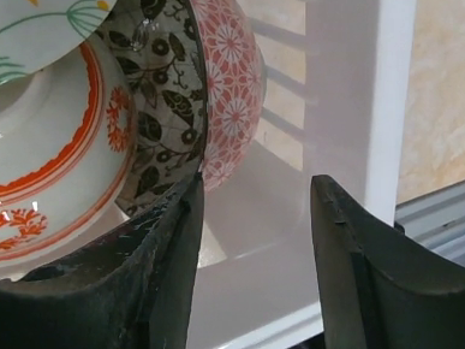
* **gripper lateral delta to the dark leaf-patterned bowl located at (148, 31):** Left: 4cm.
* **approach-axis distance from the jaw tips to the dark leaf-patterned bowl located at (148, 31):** 5cm.
